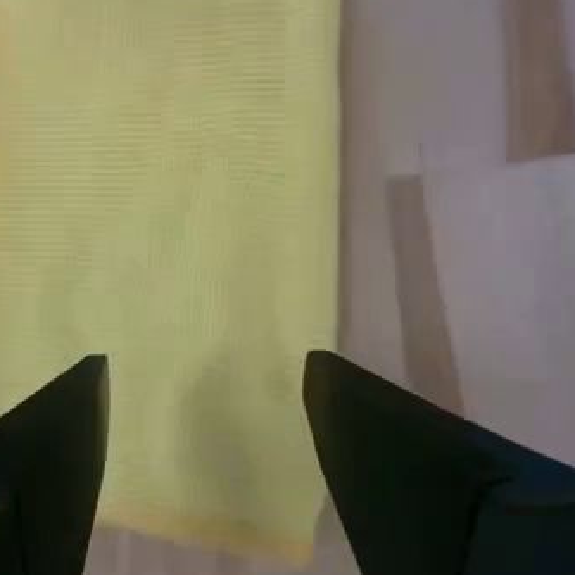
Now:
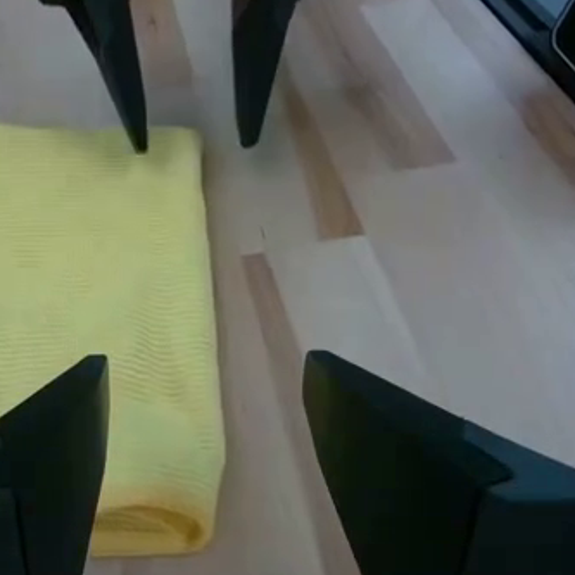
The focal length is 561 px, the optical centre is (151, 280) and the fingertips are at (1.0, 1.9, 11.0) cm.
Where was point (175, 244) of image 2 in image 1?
[288, 138]
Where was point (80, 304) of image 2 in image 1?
[167, 223]
